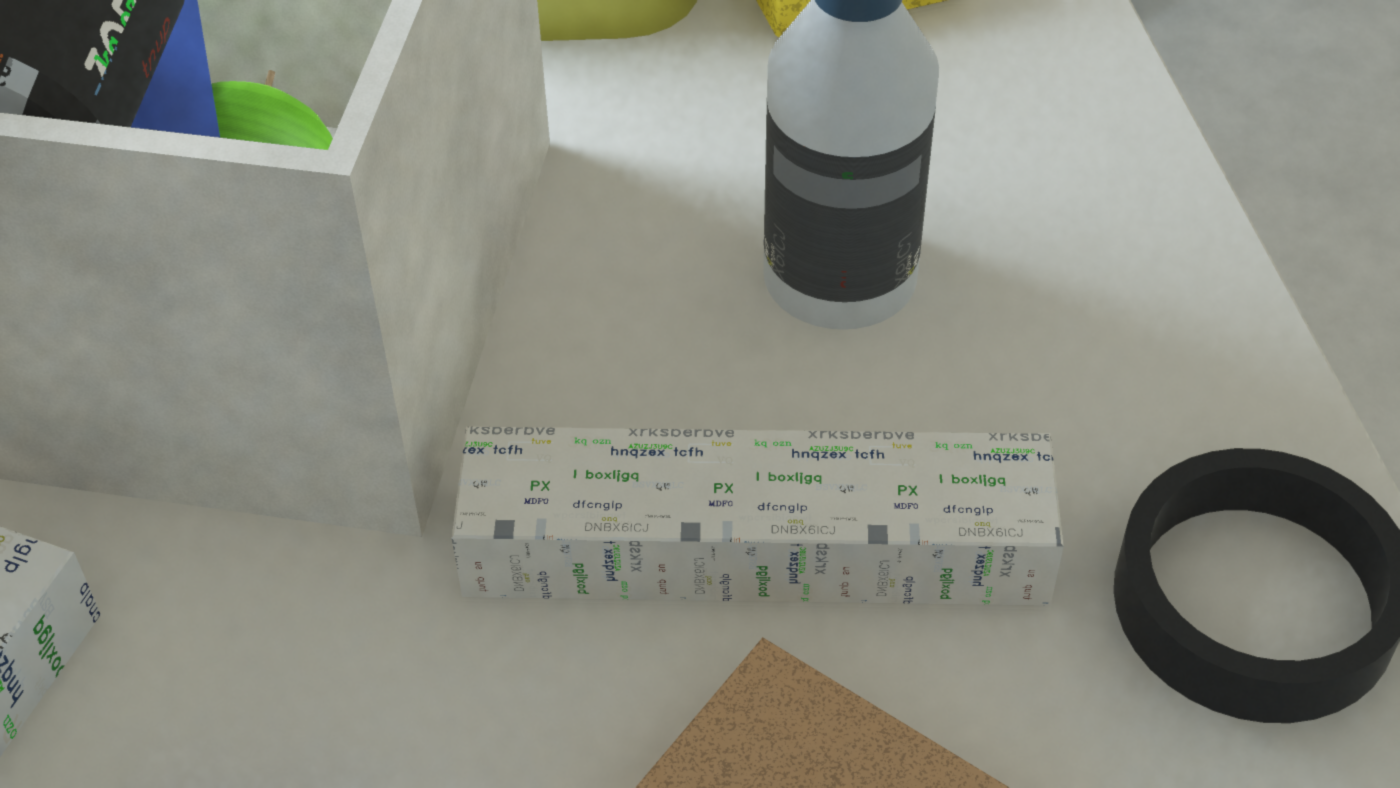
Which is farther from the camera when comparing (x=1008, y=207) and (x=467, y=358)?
(x=1008, y=207)

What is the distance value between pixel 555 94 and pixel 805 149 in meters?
0.18

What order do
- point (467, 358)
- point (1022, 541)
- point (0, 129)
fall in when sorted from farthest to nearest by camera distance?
point (467, 358) > point (1022, 541) > point (0, 129)

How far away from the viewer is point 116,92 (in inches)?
23.43

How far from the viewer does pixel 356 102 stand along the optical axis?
1.864 feet

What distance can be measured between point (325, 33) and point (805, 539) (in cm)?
29.2

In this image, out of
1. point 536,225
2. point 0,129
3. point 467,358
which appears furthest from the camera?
point 536,225

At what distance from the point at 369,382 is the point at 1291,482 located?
307mm

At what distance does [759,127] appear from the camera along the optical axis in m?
0.81

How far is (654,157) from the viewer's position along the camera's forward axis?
0.80m

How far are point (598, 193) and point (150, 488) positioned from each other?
212mm

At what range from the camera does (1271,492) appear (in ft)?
2.21

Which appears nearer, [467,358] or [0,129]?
[0,129]

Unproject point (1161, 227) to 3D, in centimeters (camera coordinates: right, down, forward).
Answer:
(17.9, -6.5, 77.1)

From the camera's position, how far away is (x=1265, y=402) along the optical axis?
2.341 ft

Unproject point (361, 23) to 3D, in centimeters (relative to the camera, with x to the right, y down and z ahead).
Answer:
(-13.0, -14.2, 76.2)

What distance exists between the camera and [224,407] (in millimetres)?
642

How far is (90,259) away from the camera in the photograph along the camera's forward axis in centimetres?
59.6

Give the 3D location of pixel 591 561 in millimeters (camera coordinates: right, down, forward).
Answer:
(-35, 54, 644)

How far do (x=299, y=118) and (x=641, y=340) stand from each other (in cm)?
14.9

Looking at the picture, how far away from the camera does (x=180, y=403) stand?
0.64 metres

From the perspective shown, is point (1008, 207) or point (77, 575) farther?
point (1008, 207)

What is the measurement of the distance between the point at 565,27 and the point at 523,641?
303 millimetres
